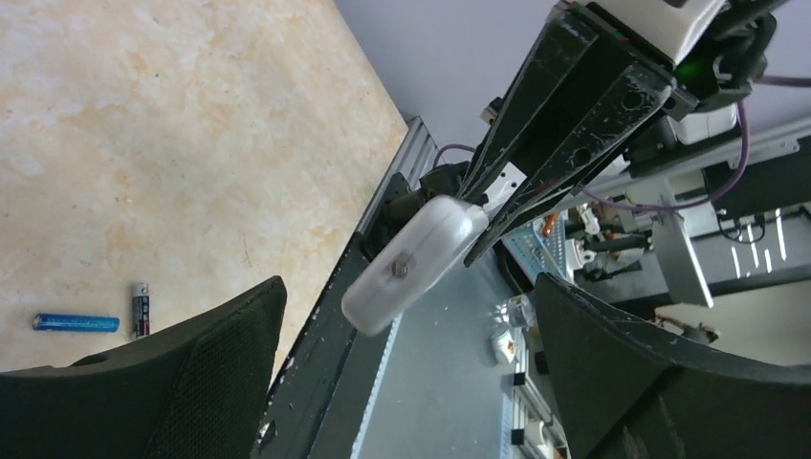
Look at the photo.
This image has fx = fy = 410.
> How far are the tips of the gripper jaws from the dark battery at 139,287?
~24.5 centimeters.
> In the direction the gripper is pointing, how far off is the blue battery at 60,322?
~3.5 centimeters.
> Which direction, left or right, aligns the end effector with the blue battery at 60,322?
Left.
